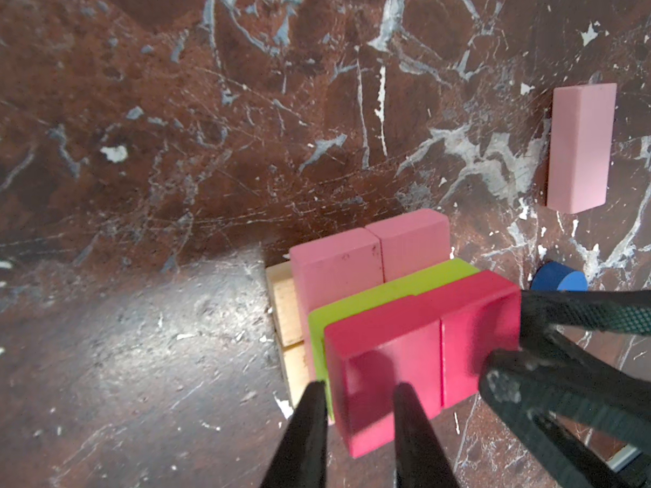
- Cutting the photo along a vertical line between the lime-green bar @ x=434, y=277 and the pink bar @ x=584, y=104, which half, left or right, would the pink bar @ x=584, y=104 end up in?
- Right
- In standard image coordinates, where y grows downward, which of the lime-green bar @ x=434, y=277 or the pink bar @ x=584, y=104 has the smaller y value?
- The pink bar
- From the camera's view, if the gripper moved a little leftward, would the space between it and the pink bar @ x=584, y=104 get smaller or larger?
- Larger
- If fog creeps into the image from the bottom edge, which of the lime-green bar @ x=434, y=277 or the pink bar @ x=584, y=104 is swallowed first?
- The lime-green bar
